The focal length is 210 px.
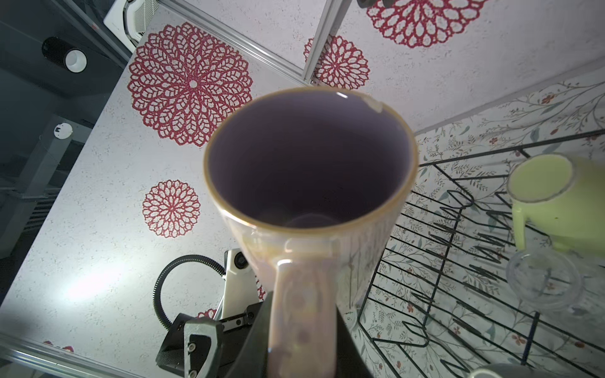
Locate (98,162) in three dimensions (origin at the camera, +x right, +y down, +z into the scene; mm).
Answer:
(-612, -64, 640)

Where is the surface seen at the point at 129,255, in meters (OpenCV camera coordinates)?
(-0.524, 0.202, 0.649)

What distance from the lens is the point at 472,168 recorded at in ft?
1.519

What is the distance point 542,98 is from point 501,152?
0.339 ft

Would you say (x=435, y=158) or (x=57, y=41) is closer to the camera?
(x=435, y=158)

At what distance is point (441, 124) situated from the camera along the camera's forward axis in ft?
2.092

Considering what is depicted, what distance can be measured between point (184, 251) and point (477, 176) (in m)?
0.805

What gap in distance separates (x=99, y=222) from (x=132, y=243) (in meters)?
0.112

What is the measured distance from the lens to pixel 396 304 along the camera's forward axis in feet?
1.650

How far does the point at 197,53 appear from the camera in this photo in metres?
0.700

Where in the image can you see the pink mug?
[308, 163]

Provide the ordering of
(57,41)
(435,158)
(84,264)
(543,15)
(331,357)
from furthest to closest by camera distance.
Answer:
1. (57,41)
2. (84,264)
3. (435,158)
4. (543,15)
5. (331,357)

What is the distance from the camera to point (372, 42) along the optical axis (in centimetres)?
51.4

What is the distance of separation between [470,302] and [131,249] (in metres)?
0.861

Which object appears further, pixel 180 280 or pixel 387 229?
pixel 180 280

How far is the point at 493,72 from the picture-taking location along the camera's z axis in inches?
17.67

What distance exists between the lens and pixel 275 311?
66 mm

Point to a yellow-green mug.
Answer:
(557, 196)

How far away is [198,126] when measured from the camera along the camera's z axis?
2.278 feet
